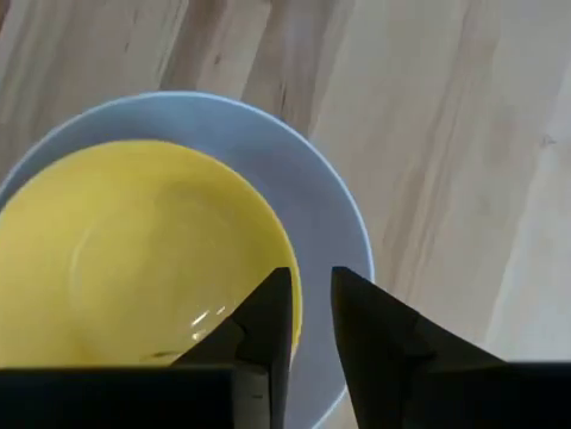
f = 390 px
Out of the spot at pixel (253, 104) and the spot at pixel (33, 278), which is closer in?
the spot at pixel (33, 278)
need distance the spot at pixel (81, 85) to the spot at pixel (292, 120)
around 12 centimetres
Tell me the distance between the camera and the spot at pixel (81, 85).
around 21 centimetres
Depth to the spot at pixel (86, 232), please.
around 16 centimetres
Estimate the camera's range to the spot at pixel (292, 120).
around 22 centimetres
Estimate the distance from the camera to the spot at pixel (353, 29).
around 23 centimetres
